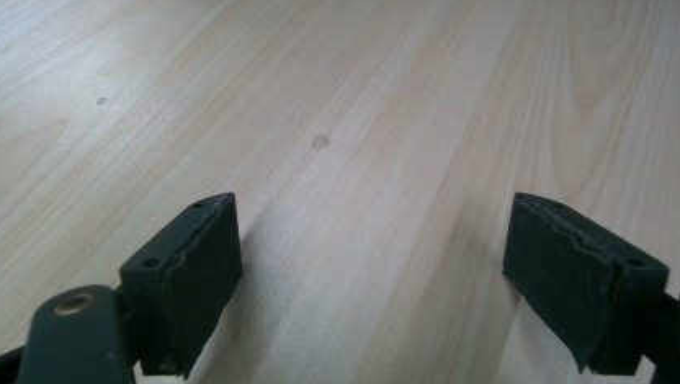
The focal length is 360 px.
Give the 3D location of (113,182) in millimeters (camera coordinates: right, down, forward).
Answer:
(-75, -3, 116)

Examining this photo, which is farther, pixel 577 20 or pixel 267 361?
pixel 577 20

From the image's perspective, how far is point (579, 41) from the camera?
0.154 meters

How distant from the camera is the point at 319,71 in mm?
142

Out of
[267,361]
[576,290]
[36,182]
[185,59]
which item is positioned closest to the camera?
[576,290]

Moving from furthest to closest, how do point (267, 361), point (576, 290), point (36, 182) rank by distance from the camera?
point (36, 182) > point (267, 361) > point (576, 290)

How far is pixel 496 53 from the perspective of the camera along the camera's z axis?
149 millimetres

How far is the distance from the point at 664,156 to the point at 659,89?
0.114 ft

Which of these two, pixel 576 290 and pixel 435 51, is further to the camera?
pixel 435 51

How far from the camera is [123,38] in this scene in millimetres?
150

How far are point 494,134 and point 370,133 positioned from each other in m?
0.045

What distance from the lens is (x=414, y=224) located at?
110mm

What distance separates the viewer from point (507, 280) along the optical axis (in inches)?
4.03

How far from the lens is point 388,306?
0.098m

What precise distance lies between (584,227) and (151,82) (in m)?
0.149

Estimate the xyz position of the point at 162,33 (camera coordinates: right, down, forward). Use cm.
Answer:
(-7.7, -6.8, 15.2)

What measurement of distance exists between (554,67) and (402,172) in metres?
0.085

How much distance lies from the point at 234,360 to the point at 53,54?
145 millimetres

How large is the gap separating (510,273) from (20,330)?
0.132 metres

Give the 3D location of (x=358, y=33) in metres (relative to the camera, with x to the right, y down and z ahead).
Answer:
(0.008, -0.069, 0.153)

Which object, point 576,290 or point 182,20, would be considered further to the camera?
point 182,20

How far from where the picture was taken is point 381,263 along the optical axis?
0.342 ft

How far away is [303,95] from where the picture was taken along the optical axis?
0.136 m
